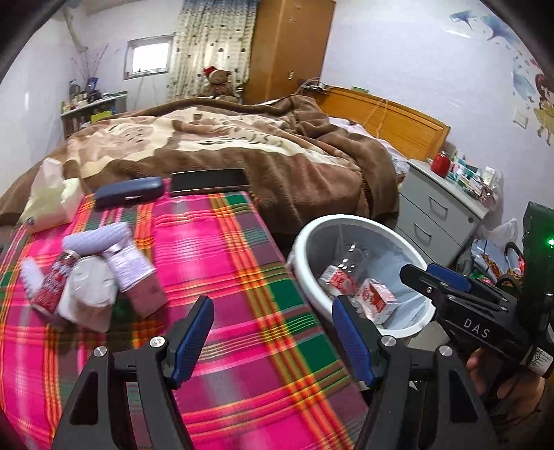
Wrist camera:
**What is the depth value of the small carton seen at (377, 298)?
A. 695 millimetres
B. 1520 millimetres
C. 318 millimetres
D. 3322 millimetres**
C

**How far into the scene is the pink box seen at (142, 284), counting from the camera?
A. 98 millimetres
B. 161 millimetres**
B

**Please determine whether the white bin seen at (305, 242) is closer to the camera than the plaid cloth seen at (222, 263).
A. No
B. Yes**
A

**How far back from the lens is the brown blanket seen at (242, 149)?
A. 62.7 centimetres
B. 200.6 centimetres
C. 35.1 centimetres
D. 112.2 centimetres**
A

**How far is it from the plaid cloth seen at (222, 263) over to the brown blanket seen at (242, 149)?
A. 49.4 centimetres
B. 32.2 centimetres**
A

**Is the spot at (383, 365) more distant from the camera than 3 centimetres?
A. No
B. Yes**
B

